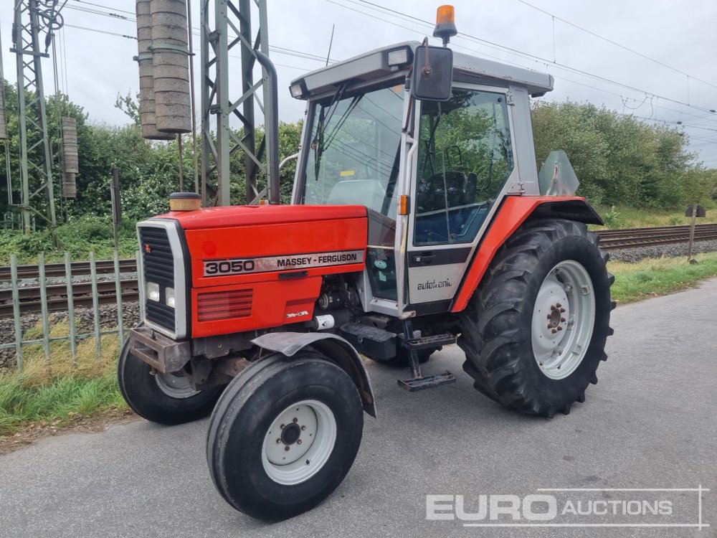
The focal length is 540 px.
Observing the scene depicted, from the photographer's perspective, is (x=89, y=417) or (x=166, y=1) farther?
(x=166, y=1)

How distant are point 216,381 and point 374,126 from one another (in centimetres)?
210

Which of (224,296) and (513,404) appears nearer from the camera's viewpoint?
(224,296)

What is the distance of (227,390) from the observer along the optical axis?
2.89 m

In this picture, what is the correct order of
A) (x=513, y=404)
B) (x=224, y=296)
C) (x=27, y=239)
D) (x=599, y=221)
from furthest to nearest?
(x=27, y=239), (x=599, y=221), (x=513, y=404), (x=224, y=296)

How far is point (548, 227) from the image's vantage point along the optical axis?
4.21 metres

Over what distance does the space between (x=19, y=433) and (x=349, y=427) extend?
2.57 metres

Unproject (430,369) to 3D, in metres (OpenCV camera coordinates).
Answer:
(0.72, 1.00, 5.41)

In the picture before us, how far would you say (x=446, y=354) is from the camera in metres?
5.86

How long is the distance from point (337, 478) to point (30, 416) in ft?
8.62

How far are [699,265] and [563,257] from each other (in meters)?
10.1

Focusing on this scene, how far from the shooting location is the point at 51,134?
19.2 m

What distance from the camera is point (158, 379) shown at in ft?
13.2

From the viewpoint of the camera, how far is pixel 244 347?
11.4 feet

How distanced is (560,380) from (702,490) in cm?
126

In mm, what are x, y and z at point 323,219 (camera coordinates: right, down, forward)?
(-235, -325, 3598)

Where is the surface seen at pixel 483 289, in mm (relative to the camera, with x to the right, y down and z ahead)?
(927, 151, 4031)

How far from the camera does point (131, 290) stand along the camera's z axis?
788 cm

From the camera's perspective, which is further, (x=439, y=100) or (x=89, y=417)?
(x=89, y=417)

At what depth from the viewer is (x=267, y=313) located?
3441mm

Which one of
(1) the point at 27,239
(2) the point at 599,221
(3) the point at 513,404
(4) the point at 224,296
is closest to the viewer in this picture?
(4) the point at 224,296

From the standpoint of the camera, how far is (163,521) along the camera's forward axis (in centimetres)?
288

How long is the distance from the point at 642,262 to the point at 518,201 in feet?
34.6
